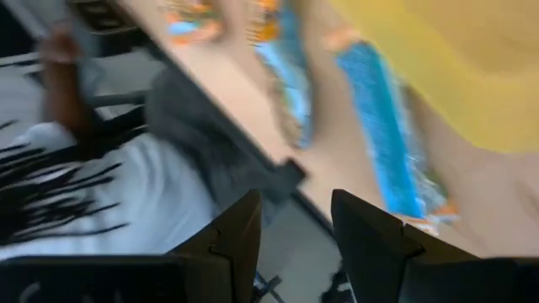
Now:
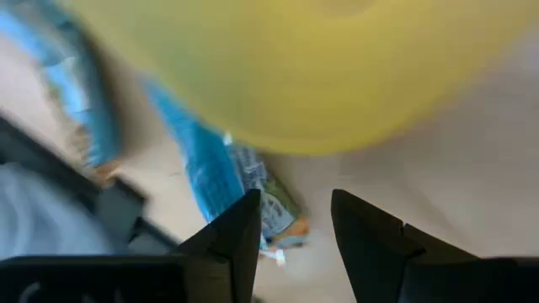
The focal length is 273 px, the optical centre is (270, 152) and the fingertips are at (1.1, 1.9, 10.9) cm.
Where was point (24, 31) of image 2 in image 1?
[282, 67]
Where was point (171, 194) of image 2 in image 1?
[329, 173]
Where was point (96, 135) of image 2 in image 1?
[307, 130]
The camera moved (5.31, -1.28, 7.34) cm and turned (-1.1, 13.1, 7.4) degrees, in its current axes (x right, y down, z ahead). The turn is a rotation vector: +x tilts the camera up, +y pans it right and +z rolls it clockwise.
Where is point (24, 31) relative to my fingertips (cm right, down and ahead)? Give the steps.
In image 1: (282, 67)
Lens distortion: small
Corrected for the turn = (282, 67) rotated by (1.1, -13.1, -7.4) degrees = (207, 63)
Shift in x = 207 − 24 = 183 px
Pixels from centre = 207 − 270 = -63 px
Depth = (focal length × move right − pixels from centre × move ahead) ÷ shift = (273 × 5.31 − (-63) × 7.34) ÷ 183 = (1449.63 − (-462.42)) ÷ 183 = 1912.05 ÷ 183 = 10.4 cm
Right of the camera ≈ -9.5 cm
Down from the camera ≈ -4.7 cm
From the fingertips = (right, down, depth) − fingertips = (-9.5, -4.7, 10.4) − (1.1, 1.9, 10.9) = (-10.6, -6.6, -0.5) cm
Between the fingers? no
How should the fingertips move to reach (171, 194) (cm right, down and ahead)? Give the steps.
In image 1: (329, 173)
Lens distortion: small
Corrected for the turn = (329, 173) rotated by (1.1, -13.1, -7.4) degrees = (268, 164)
Shift in x = 268 − 171 = 97 px
Pixels from centre = 268 − 270 = -2 px
Depth = (focal length × move right − pixels from centre × move ahead) ÷ shift = (273 × 5.31 − (-2) × 7.34) ÷ 97 = (1449.63 − (-14.68)) ÷ 97 = 1464.31 ÷ 97 = 15.1 cm
Right of the camera = (x − centre x) × depth ÷ focal length = (171 − 270) × 15.1 ÷ 273 = -5.5 cm
Down from the camera = (y − centre y) × depth ÷ focal length = (194 − 152) × 15.1 ÷ 273 = 2.3 cm
From the fingertips = (right, down, depth) − fingertips = (-5.5, 2.3, 15.1) − (1.1, 1.9, 10.9) = (-6.6, 0.4, 4.2) cm
Between the fingers? no
